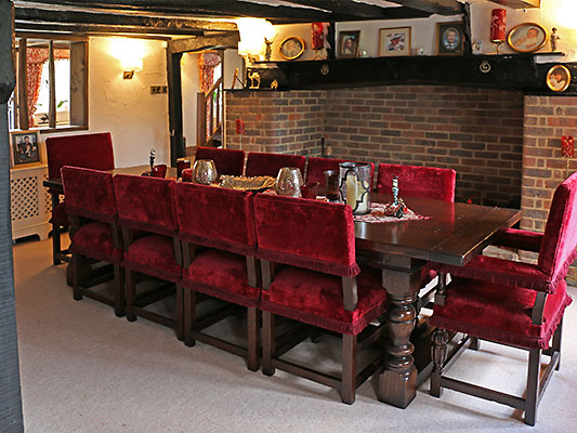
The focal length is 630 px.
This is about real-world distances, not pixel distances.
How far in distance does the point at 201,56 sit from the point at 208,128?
154 centimetres

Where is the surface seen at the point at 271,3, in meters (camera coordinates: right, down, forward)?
(-0.13, -1.61, 4.73)

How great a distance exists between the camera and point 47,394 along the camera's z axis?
295cm

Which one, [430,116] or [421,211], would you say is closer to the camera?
[421,211]

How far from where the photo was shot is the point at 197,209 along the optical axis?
126 inches

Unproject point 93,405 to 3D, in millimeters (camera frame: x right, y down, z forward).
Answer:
(-882, 855, 2853)

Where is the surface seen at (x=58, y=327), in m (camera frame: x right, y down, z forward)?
(-1.36, 0.66, 3.73)

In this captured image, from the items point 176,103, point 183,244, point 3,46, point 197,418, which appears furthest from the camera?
point 176,103

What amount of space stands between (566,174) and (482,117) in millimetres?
1383

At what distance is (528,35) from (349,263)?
2.80m

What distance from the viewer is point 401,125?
19.9 ft

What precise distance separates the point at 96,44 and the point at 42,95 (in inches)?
32.7

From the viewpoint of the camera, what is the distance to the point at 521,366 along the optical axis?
322 cm

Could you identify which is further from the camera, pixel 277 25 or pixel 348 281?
pixel 277 25

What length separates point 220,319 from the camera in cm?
368

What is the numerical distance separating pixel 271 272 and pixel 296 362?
0.55 meters

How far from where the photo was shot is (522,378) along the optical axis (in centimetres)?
309

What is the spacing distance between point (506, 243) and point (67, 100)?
5186 millimetres

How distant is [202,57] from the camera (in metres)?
11.1

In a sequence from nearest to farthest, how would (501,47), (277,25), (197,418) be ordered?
(197,418)
(501,47)
(277,25)

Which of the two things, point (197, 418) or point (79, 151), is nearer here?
point (197, 418)

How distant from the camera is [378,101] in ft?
20.2

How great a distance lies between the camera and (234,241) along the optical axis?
311cm
